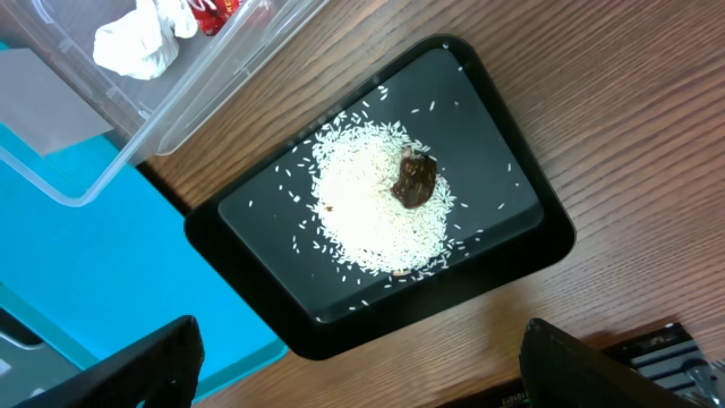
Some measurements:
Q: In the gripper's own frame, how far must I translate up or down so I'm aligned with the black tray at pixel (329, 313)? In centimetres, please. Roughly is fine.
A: down by 19 centimetres
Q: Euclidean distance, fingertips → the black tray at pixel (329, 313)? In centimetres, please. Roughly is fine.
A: roughly 30 centimetres
